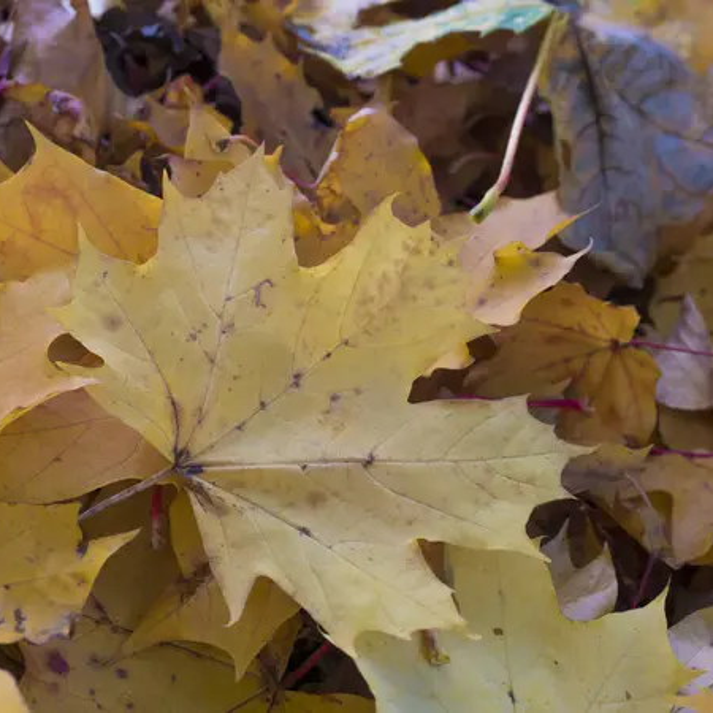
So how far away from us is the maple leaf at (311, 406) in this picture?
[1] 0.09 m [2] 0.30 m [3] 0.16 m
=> 2
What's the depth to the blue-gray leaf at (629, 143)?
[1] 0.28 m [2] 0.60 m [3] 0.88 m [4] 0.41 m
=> 4
